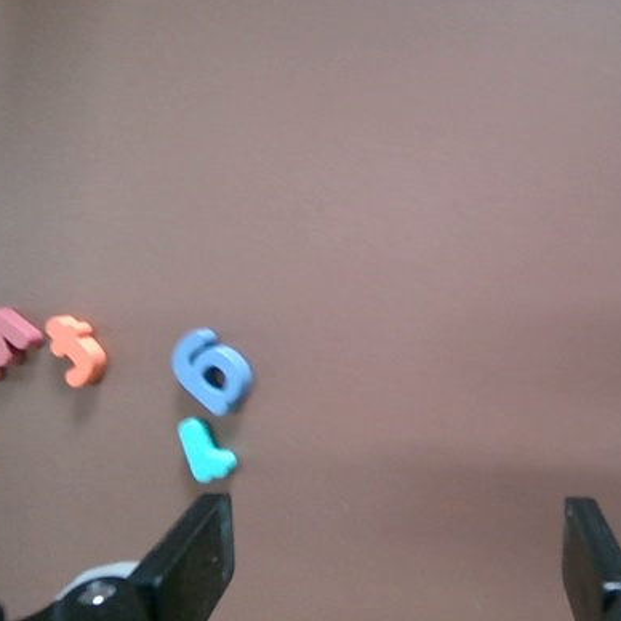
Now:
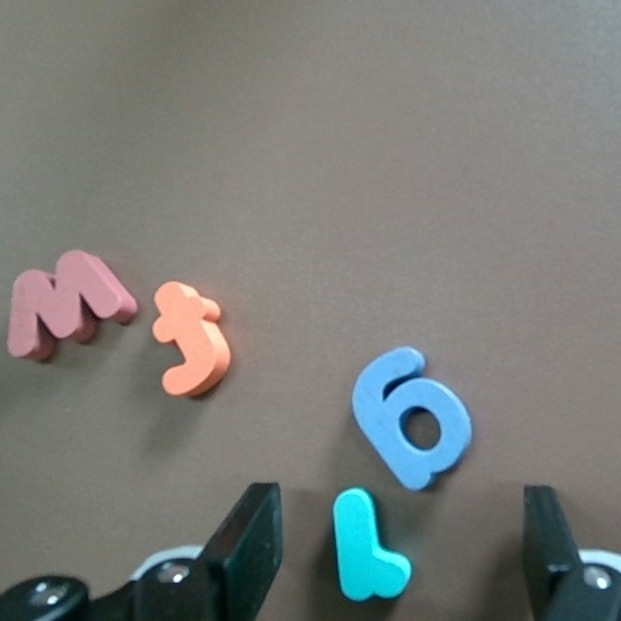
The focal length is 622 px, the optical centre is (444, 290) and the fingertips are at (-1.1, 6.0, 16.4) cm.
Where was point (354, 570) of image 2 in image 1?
[198, 466]
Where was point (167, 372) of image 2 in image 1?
[67, 374]
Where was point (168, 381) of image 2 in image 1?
[70, 379]
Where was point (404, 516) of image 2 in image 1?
[225, 428]
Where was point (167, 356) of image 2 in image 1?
[64, 364]
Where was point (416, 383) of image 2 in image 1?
[209, 352]
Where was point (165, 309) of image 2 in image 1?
[54, 336]
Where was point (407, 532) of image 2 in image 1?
[229, 437]
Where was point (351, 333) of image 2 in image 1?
[171, 324]
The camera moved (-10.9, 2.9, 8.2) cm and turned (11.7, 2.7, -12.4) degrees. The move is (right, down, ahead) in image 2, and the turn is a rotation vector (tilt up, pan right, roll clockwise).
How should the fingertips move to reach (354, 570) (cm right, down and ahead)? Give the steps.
Match in image 1: (198, 466)
Lens distortion: small
With the camera's turn undone = (198, 466) rotated by (-11.7, -2.7, 12.4) degrees = (93, 550)
Shift in x = 93 - 354 = -261 px
Pixels from centre = 93 - 444 = -351 px
Depth = (focal length · move right - pixels from centre · move ahead) / shift = (622 · (-10.9) - (-351) · 8.2) / (-261) = (-6779.8 - (-2878.2)) / (-261) = -3901.6 / (-261) = 14.9 cm
Right of the camera = (x - centre x) · depth / focal length = (354 - 444) · 14.9 / 622 = -2.2 cm
Down from the camera = (y - centre y) · depth / focal length = (570 - 290) · 14.9 / 622 = 6.7 cm
Offset = (right, down, depth) - fingertips = (-2.2, 6.7, 14.9) - (-1.1, 6.0, 16.4) = (-1.1, 0.7, -1.5) cm
Between the fingers? yes
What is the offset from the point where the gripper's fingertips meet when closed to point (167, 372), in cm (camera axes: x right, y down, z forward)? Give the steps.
Match in image 1: (67, 374)
Lens distortion: small
With the camera's turn undone = (67, 374) rotated by (-11.7, -2.7, 12.4) degrees = (-13, 418)
Shift in x = -13 - 167 = -180 px
Pixels from centre = -13 - 444 = -457 px
Depth = (focal length · move right - pixels from centre · move ahead) / shift = (622 · (-10.9) - (-457) · 8.2) / (-180) = (-6779.8 - (-3747.4)) / (-180) = -3032.4 / (-180) = 16.8 cm
Right of the camera = (x - centre x) · depth / focal length = (167 - 444) · 16.8 / 622 = -7.5 cm
Down from the camera = (y - centre y) · depth / focal length = (372 - 290) · 16.8 / 622 = 2.2 cm
Offset = (right, down, depth) - fingertips = (-7.5, 2.2, 16.8) - (-1.1, 6.0, 16.4) = (-6.4, -3.8, 0.4) cm
Between the fingers? no
